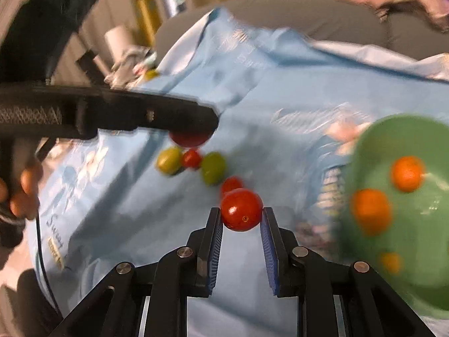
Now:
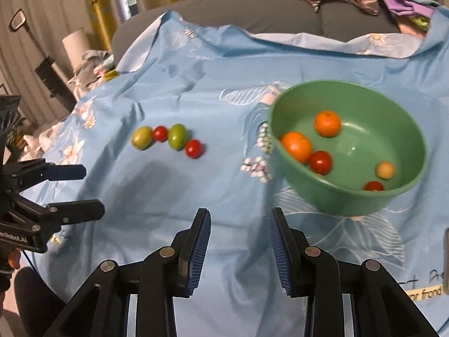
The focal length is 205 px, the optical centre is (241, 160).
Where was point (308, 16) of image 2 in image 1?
[373, 26]
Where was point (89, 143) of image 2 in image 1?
[111, 154]
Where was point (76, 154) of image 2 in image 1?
[97, 164]
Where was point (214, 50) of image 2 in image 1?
[267, 57]
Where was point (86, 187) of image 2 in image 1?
[96, 209]
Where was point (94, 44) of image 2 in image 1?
[139, 40]
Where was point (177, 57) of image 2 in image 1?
[224, 62]
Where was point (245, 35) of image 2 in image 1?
[304, 43]
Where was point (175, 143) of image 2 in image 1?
[208, 177]
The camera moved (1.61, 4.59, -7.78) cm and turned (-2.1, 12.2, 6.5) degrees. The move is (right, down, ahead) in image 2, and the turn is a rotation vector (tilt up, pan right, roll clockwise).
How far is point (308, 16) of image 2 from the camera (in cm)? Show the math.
Same point in image 1: (373, 26)
Lens distortion: too large to triangulate
Depth ≈ 48.2 cm
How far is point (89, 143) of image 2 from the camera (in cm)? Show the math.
Same point in image 1: (111, 154)
Lens distortion: too large to triangulate
Depth ≈ 36.4 cm
